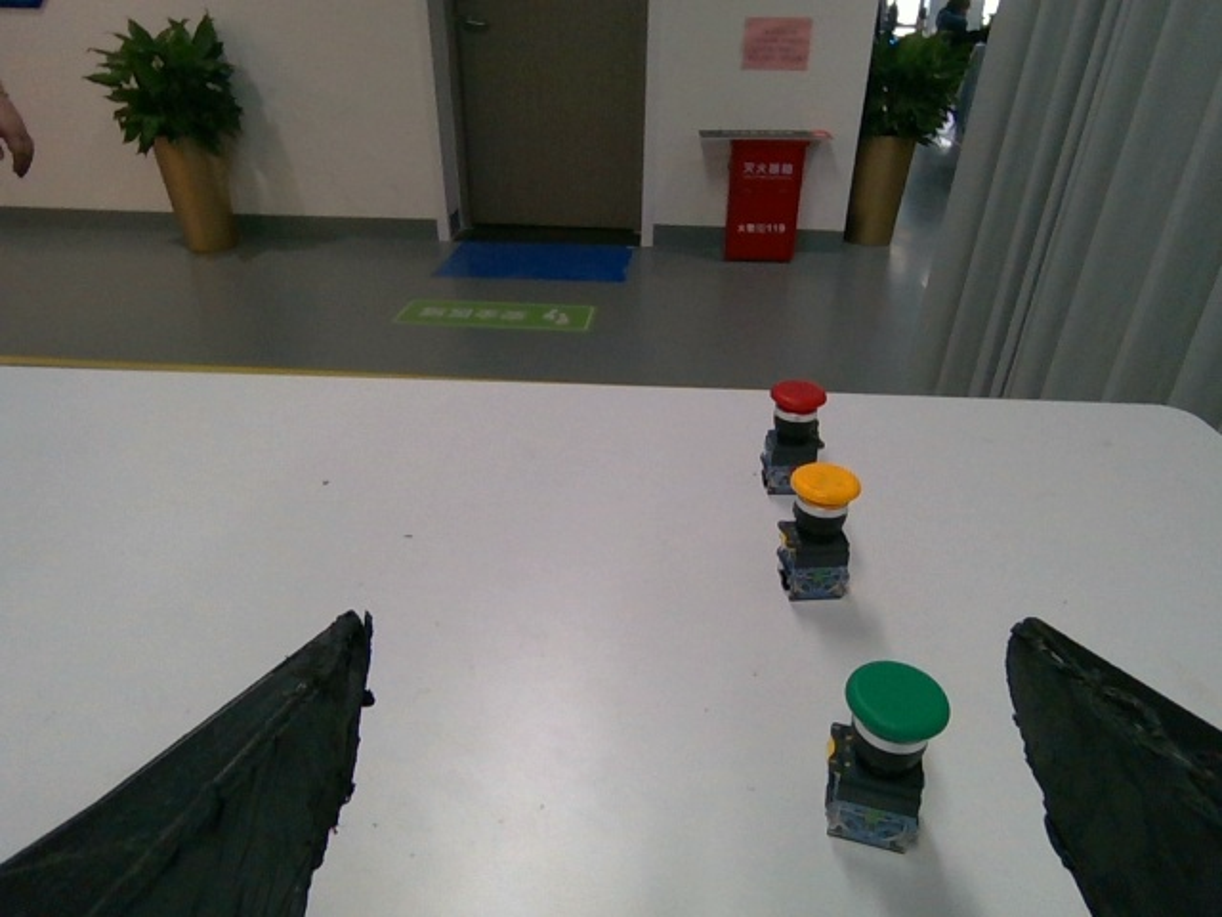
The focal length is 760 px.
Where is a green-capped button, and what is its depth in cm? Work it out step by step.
Location: (898, 702)
Endpoints: (848, 702), (948, 702)
Size in the image = 948 - 848 = 100 px
Actual size ~ 3.5 cm
Depth = focal length * actual size / size in the image = 760 * 3.5 / 100 = 26.6 cm
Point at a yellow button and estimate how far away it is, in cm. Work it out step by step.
Location: (825, 486)
Endpoints: (793, 485), (860, 485)
Size in the image = 860 - 793 = 67 px
Actual size ~ 3.5 cm
Depth = focal length * actual size / size in the image = 760 * 3.5 / 67 = 39.7 cm
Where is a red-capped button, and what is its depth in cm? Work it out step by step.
Location: (795, 396)
Endpoints: (772, 397), (825, 397)
Size in the image = 825 - 772 = 53 px
Actual size ~ 3.5 cm
Depth = focal length * actual size / size in the image = 760 * 3.5 / 53 = 50.2 cm
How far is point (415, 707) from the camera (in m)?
0.369
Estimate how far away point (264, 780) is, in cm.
7.3
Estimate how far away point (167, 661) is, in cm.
39.6
